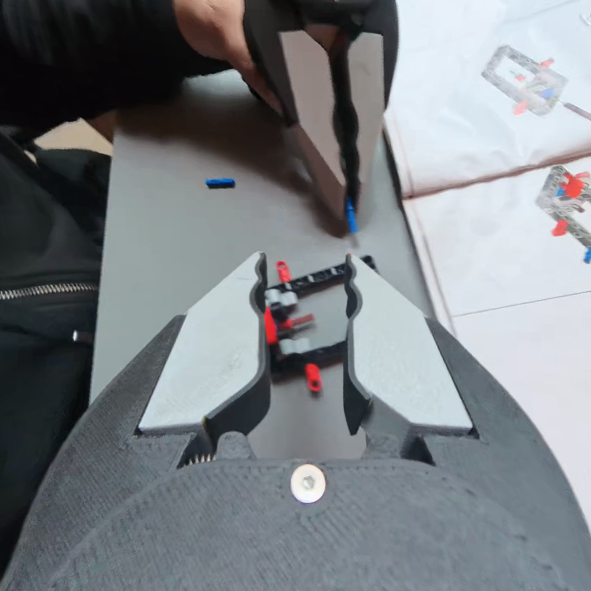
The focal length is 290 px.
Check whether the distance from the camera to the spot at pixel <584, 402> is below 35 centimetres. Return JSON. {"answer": true}
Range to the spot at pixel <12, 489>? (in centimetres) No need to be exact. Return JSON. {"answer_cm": 22}
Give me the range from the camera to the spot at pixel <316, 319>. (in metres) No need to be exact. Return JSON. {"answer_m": 0.19}
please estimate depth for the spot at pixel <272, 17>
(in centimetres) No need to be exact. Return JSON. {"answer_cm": 14}
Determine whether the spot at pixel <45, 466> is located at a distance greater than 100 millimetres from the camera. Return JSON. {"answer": true}
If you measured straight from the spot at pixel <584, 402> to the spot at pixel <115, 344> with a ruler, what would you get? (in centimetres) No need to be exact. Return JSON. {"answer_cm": 30}
